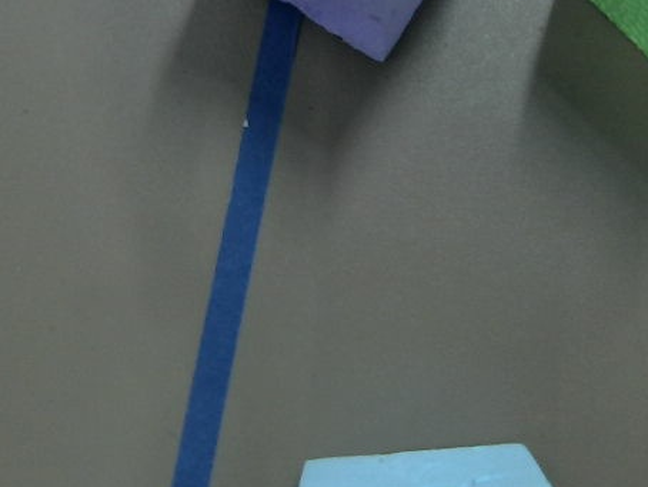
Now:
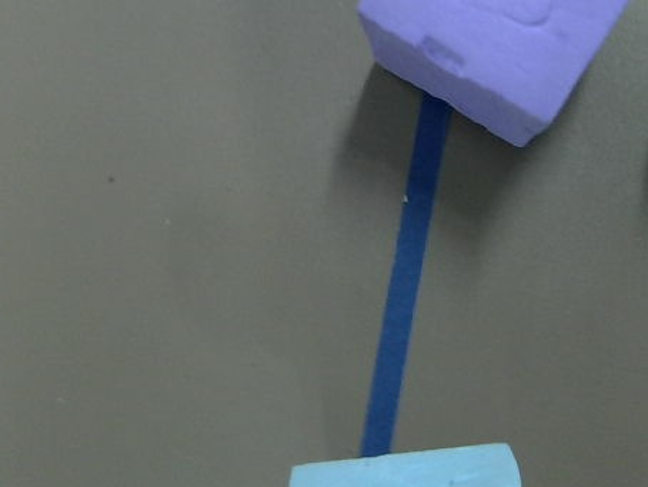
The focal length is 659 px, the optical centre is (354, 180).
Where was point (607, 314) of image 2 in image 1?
[480, 260]
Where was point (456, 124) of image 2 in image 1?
[307, 37]
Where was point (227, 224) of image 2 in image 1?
[24, 155]
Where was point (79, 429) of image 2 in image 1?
out of view
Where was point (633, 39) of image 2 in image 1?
out of view
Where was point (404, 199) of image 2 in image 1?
[244, 124]
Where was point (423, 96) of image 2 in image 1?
[268, 1]
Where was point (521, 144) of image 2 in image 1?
[382, 57]
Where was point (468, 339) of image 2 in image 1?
[319, 292]
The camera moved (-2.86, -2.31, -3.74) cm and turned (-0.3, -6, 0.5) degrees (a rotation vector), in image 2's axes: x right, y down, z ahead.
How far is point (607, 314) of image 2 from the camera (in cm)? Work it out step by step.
Same point in image 1: (480, 260)
Lens distortion: small
With the camera's turn undone = (480, 260) rotated by (0.3, 6, -0.5) degrees = (554, 257)
Parallax in y = 257 - 314 = -57 px
Pixels from centre = 257 - 180 = 77 px
Depth = (focal length * move down - pixels from centre * move ahead) / parallax = (659 * (-2.31) - 77 * (-3.74)) / (-57) = (-1522.29 - (-287.98)) / (-57) = -1234.31 / (-57) = 21.7 cm
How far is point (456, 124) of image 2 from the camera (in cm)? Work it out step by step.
Same point in image 1: (307, 37)
Lens distortion: small
With the camera's turn undone = (307, 37) rotated by (0.3, 6, -0.5) degrees = (375, 34)
Parallax in y = 34 - 124 = -90 px
Pixels from centre = 34 - 180 = -146 px
Depth = (focal length * move down - pixels from centre * move ahead) / parallax = (659 * (-2.31) - (-146) * (-3.74)) / (-90) = (-1522.29 - 546.04) / (-90) = -2068.33 / (-90) = 23.0 cm
